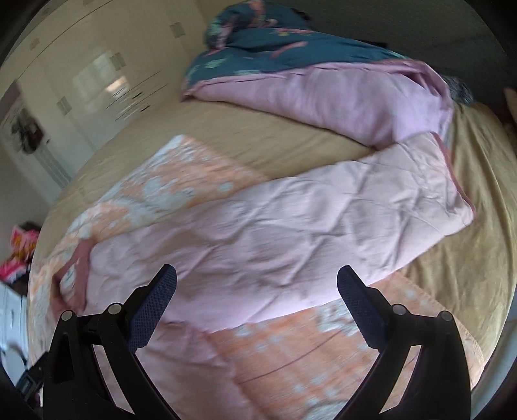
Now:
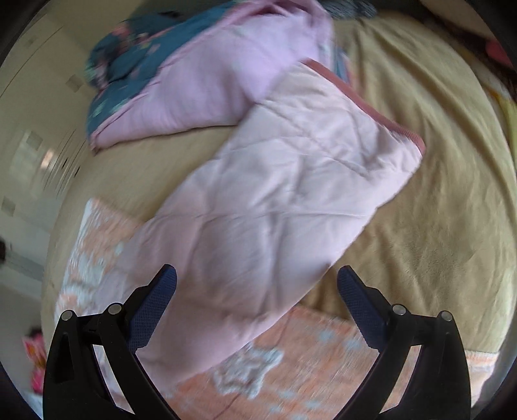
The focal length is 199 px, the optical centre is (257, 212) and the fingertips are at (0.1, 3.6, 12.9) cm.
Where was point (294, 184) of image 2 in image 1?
[415, 201]
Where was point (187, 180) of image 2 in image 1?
[337, 165]
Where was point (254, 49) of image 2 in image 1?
[409, 108]
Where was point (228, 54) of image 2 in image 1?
[391, 100]
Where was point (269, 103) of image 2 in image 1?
[407, 148]
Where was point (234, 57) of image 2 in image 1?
[395, 105]
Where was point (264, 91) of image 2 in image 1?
[404, 138]
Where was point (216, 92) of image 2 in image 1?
[369, 118]
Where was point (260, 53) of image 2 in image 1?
[411, 112]
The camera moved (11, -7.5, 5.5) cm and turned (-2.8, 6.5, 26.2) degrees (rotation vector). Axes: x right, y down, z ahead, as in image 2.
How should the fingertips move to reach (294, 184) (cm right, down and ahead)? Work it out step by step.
Match in image 1: (415, 201)
Lens distortion: too large to triangulate
Depth ≈ 12.8 cm
Right of the camera = (x - centre x) × depth / focal length = (294 - 257) × 12.8 / 199 = 2.4 cm
Down from the camera = (y - centre y) × depth / focal length = (184 - 212) × 12.8 / 199 = -1.8 cm
From the fingertips = (right, down, depth) - fingertips = (2.4, -1.8, 12.8) - (0.1, 3.6, 12.9) = (2.3, -5.4, -0.1) cm
If I closed now, would that point be between the fingertips? no
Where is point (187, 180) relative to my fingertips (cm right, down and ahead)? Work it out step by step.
Match in image 1: (337, 165)
Lens distortion: too large to triangulate
Depth ≈ 17.2 cm
Right of the camera ≈ -6.3 cm
Down from the camera ≈ -2.9 cm
From the fingertips = (right, down, depth) - fingertips = (-6.3, -2.9, 17.2) - (0.1, 3.6, 12.9) = (-6.4, -6.5, 4.3) cm
If I closed now, would that point be between the fingertips? no
